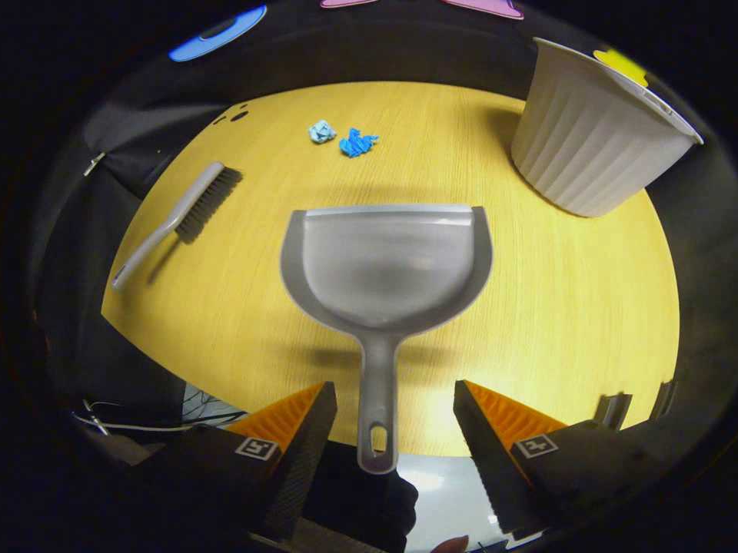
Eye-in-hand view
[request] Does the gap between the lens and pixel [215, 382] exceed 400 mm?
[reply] no
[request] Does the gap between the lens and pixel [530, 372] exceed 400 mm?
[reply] no
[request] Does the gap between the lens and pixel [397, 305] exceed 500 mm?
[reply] no
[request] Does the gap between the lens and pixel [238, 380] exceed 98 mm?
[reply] yes
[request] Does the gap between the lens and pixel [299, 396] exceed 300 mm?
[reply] no
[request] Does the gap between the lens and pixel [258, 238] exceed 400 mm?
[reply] no
